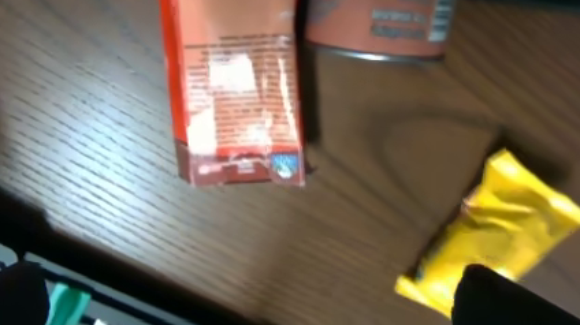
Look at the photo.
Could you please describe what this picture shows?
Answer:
A few packaged items, including two packets and part of a can, are on a dark wood-grain surface, with dark gripper parts at the bottom edge.
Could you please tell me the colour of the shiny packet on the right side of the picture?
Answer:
Bright yellow
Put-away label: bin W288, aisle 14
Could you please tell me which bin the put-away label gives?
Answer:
Bin W288
how far away is the red packet at (231, 36) from the surface at (64, 12)
Answer:
Approximately 9.9 cm
